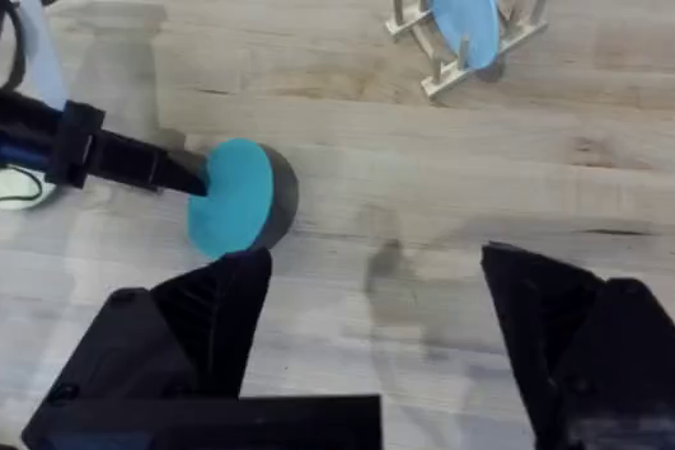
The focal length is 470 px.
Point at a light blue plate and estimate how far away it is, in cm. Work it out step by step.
Pixel: (228, 215)
Edges: (207, 256), (257, 145)
Size in the image = sqrt((257 - 207)^2 + (256 - 145)^2) = 122 px
Actual size: about 11.4 cm
Depth = focal length * actual size / size in the image = 470 * 11.4 / 122 = 43.9 cm
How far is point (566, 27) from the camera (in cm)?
43.4
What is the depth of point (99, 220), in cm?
47.4
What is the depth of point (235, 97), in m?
0.465
